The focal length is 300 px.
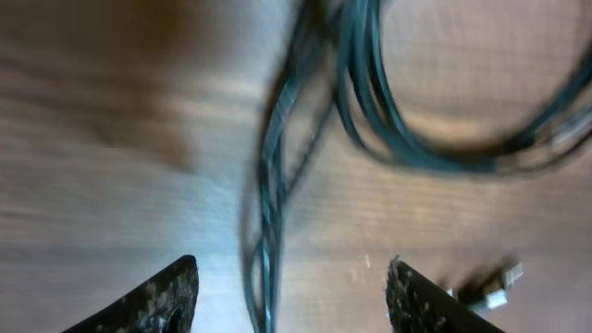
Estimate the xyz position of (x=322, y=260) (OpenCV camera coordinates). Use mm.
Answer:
(13, 48, 155)

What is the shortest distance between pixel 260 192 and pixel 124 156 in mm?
52

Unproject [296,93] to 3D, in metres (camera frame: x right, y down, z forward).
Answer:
(0.000, -0.026, 0.108)

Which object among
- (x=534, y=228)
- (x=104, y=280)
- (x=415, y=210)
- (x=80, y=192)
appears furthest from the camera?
(x=534, y=228)

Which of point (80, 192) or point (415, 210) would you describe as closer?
point (80, 192)

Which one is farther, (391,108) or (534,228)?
(534,228)

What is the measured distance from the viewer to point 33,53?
0.084 m

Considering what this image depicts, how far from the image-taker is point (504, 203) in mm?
169

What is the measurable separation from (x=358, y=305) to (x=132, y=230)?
136 millimetres

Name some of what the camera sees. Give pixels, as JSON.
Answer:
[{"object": "cables", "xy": [351, 74]}]

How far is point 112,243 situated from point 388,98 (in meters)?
0.125

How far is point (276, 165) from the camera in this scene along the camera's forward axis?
121mm

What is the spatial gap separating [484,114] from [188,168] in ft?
0.422

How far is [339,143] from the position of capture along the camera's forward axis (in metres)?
0.123

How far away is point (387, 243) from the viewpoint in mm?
161

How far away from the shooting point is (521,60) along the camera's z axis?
0.124 metres

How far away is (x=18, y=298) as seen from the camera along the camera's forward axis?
0.402ft

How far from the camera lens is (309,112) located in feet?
0.370
